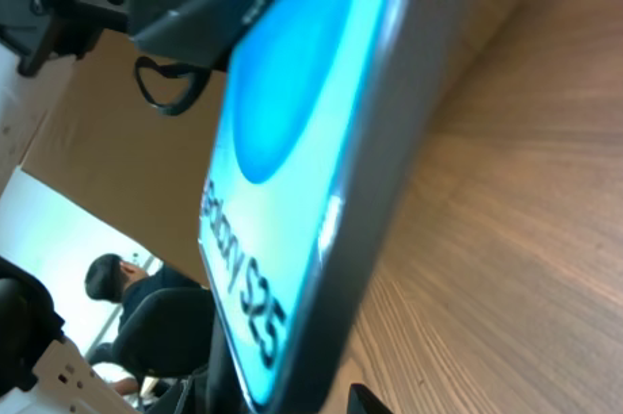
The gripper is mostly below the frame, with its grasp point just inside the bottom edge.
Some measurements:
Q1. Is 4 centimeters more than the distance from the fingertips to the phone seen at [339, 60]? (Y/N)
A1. N

